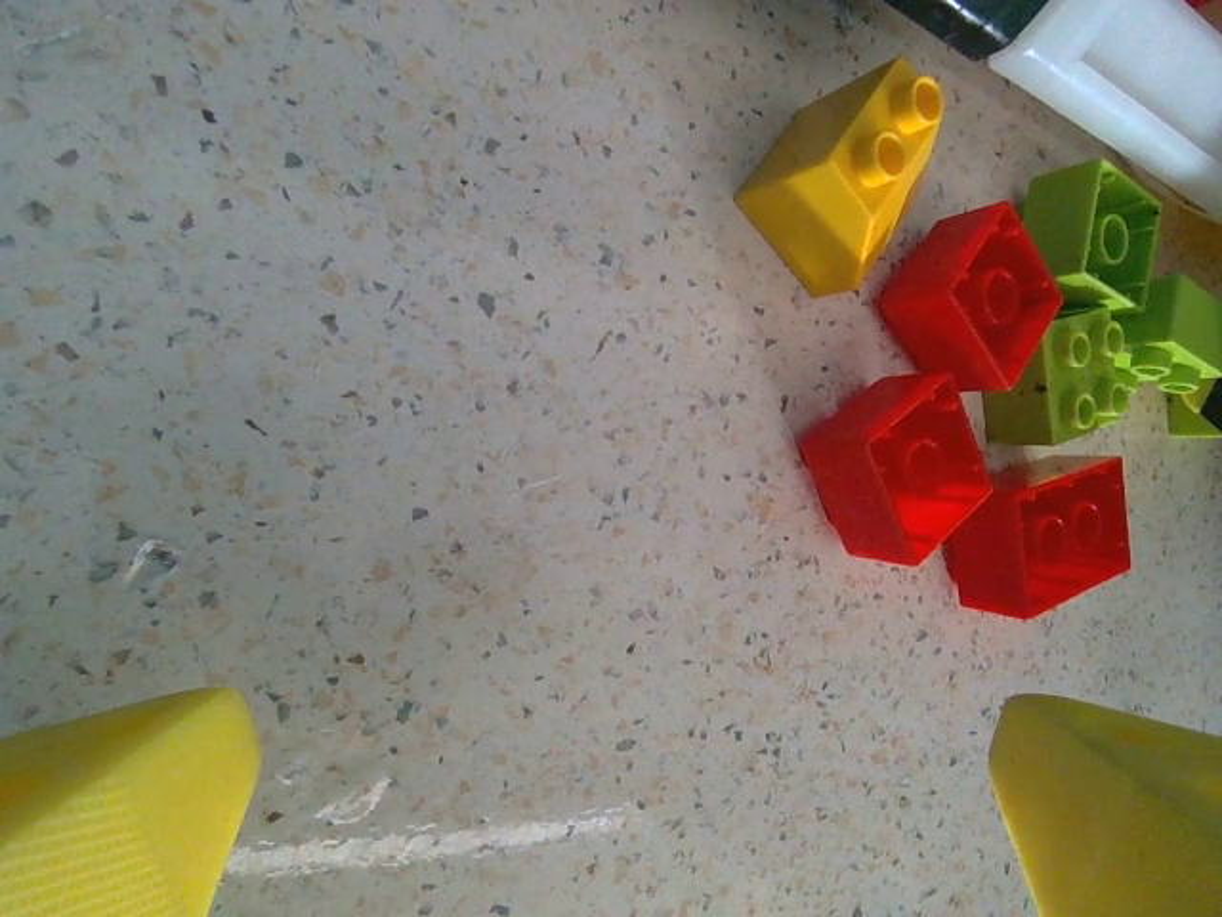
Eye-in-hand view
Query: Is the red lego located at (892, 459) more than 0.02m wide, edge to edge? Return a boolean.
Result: true
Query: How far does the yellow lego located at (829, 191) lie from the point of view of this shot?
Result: about 0.144m
